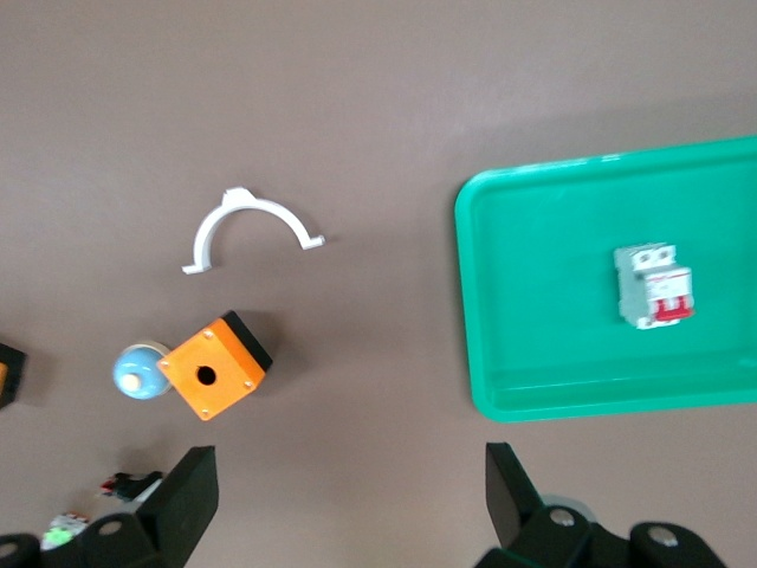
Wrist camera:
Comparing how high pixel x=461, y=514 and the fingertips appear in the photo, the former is lower.
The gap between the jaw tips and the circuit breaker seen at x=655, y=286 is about 35.5 centimetres.
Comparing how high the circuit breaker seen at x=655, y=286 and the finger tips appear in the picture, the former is higher.
